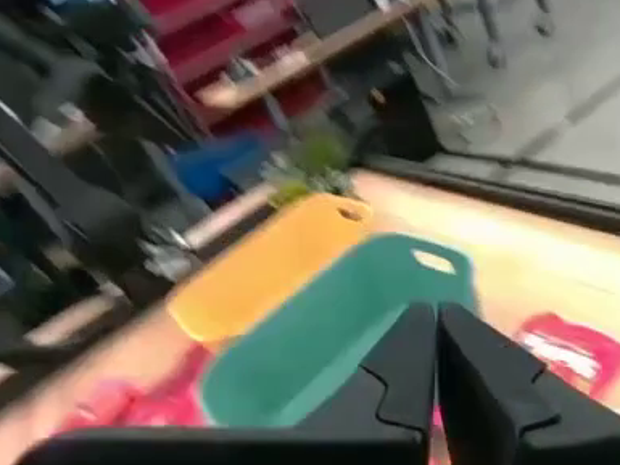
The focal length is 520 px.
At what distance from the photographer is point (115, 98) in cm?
49.2

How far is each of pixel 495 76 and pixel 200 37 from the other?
2017mm

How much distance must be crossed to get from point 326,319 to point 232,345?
3.27 inches

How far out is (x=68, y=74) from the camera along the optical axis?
447 mm

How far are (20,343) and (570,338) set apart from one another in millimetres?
684

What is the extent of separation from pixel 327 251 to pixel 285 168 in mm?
157

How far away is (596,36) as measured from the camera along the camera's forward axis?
332.7 cm

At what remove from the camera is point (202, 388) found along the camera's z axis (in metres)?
0.39

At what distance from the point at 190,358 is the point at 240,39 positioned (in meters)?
3.10

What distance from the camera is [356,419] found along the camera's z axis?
0.195 feet

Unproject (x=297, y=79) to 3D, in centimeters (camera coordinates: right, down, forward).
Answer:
(-7.2, -96.4, 331.8)

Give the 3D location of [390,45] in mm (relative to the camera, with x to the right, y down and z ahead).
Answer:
(534, -1233, 3384)

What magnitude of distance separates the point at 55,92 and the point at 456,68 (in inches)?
161.03

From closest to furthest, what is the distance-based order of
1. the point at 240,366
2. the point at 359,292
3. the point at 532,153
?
the point at 240,366 < the point at 359,292 < the point at 532,153

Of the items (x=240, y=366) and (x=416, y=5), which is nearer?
(x=240, y=366)

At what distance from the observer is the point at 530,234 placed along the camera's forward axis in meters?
0.48

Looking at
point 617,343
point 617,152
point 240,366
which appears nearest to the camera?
point 617,343

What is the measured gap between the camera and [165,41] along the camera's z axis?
3.29 m

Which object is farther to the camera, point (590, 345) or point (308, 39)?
point (308, 39)

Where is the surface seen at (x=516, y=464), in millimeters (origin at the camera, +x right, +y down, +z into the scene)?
(24, 27, 57)

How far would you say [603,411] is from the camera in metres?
0.06

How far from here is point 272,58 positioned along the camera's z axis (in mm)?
3423

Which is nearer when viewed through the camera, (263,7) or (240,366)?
(240,366)
